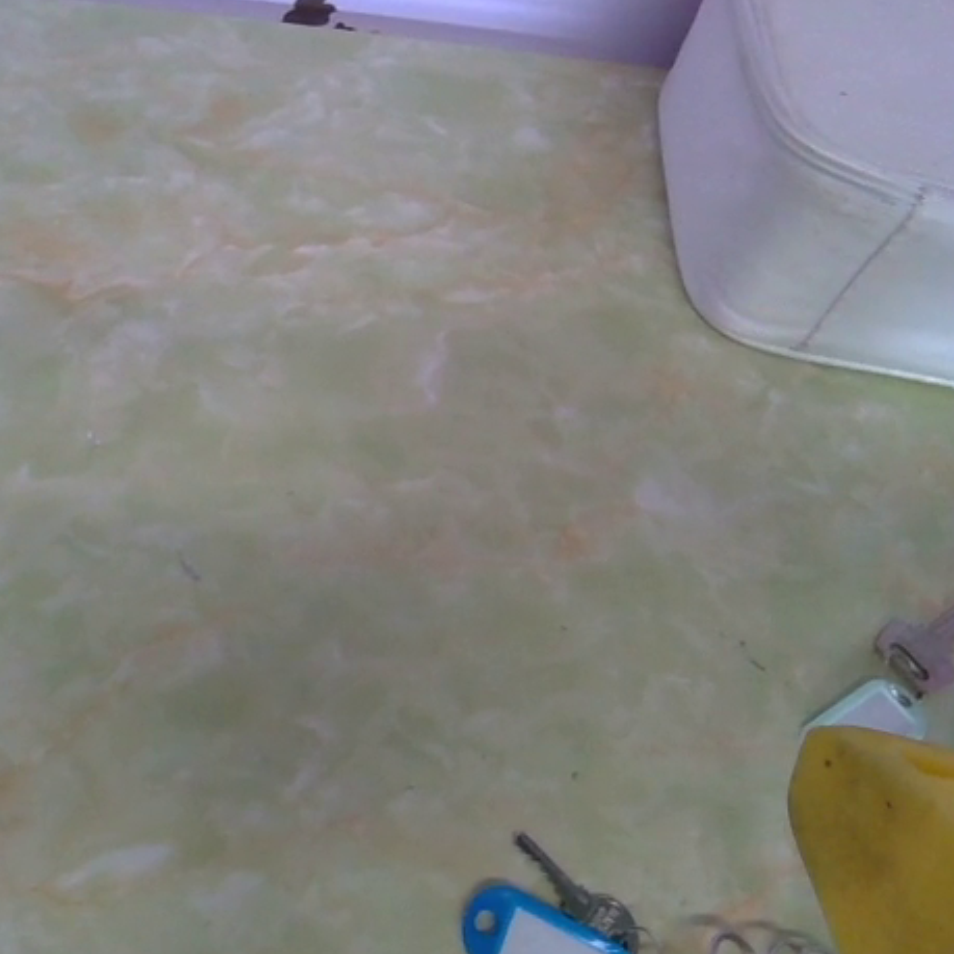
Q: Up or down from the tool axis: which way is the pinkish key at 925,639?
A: down
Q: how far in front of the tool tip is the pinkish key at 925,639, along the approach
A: approx. 6.1 in
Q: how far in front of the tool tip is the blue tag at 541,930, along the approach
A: approx. 2.4 in
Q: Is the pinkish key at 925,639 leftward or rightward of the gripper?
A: right
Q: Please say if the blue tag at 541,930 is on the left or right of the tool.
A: right
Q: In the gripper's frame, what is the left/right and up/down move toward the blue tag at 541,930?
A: 1.7 in to the right; 5.7 in down
